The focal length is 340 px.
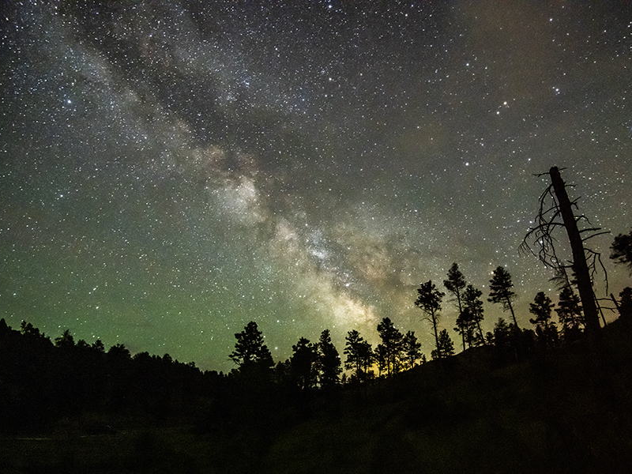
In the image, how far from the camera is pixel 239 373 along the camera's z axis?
2055cm

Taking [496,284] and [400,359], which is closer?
[496,284]

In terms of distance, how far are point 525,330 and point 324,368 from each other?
41115 millimetres

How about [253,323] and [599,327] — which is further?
[253,323]

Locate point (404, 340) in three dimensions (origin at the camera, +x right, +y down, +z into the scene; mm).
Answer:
(18492, 22041, 71862)

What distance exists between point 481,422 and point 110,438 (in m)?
45.5

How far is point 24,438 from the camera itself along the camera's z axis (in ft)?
132

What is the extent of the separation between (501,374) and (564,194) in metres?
31.9

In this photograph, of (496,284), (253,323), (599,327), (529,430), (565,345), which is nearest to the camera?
(599,327)

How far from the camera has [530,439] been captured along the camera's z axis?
1124cm

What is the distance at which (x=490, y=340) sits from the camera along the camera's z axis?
5727 cm

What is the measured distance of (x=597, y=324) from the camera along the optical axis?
786 centimetres

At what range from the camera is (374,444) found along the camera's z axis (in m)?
21.9

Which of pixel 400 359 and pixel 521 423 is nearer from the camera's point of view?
pixel 521 423

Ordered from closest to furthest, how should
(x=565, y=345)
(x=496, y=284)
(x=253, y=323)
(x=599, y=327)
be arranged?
(x=599, y=327)
(x=565, y=345)
(x=496, y=284)
(x=253, y=323)

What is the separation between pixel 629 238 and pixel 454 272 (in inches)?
1397

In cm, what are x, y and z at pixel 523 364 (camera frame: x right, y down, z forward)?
(2126, 1316, 3535)

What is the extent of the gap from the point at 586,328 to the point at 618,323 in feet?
112

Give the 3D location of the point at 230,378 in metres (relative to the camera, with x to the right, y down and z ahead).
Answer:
(-14.14, 23.17, 54.77)

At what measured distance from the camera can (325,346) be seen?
72.8 m

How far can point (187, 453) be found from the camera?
95.4ft

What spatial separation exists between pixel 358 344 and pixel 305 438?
145 ft

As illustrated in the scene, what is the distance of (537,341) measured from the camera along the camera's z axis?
33642 mm
